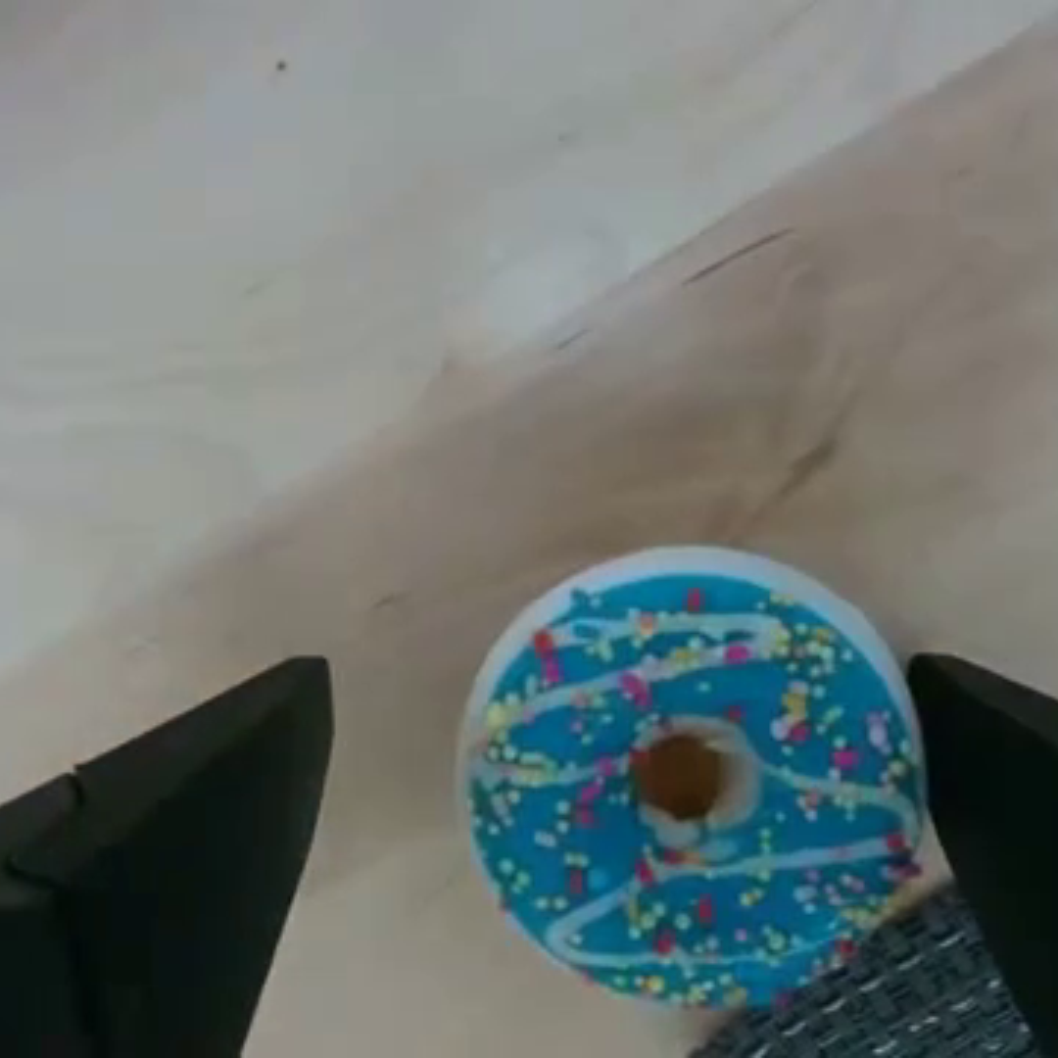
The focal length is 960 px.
The blue sprinkled donut at pixel <706, 906> sits 9.0 centimetres from the camera.
The true width of the blue sprinkled donut at pixel <706, 906> is 4.3 centimetres.
